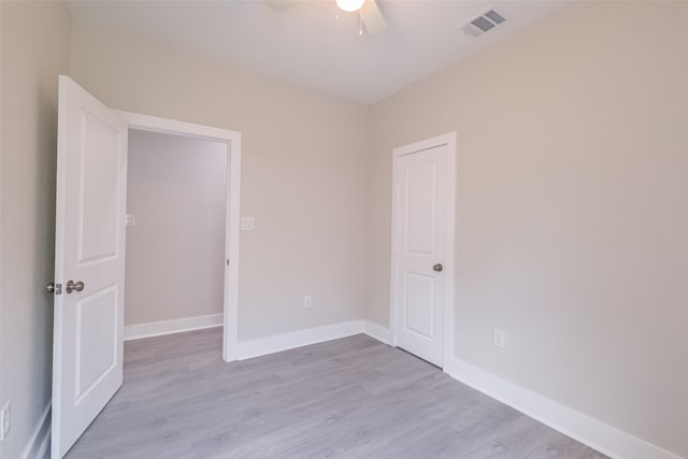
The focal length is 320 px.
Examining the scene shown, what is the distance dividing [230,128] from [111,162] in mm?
1044

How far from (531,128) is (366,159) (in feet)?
6.19

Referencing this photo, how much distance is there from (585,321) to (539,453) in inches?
31.6

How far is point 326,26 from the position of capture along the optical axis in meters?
2.29

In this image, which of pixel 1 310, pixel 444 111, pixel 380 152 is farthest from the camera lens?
pixel 380 152

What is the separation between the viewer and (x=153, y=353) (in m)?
3.05

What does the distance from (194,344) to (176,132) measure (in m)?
2.12

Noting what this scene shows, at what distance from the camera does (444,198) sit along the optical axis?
2.82 m

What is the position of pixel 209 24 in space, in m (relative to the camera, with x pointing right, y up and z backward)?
(-0.98, 1.49, -2.29)

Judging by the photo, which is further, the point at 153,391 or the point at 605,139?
the point at 153,391

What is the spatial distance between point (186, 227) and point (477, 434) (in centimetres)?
353

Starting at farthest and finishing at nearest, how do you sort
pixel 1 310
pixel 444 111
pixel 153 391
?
pixel 444 111, pixel 153 391, pixel 1 310

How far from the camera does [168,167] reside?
3.63 metres

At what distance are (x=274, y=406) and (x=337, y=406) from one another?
1.42 feet

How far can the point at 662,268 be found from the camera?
1.64m

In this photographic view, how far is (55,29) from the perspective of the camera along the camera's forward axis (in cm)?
192

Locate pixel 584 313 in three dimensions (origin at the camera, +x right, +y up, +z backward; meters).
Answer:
(1.46, -0.51, -1.92)

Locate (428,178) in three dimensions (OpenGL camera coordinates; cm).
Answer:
(80, 48, -299)

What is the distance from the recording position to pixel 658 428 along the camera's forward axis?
5.36 feet

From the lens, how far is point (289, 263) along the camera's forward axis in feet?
10.6

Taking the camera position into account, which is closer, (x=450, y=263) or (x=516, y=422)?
(x=516, y=422)

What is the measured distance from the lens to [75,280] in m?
1.74

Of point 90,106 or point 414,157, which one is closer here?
point 90,106
